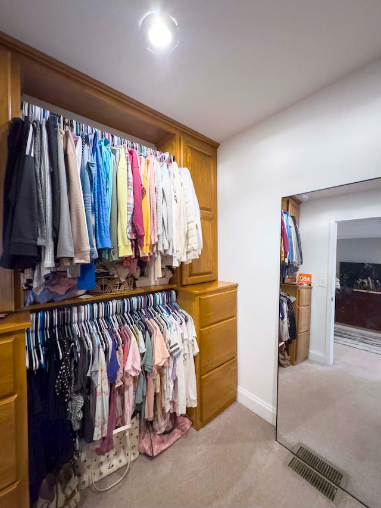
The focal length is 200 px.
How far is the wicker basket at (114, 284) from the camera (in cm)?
144.9
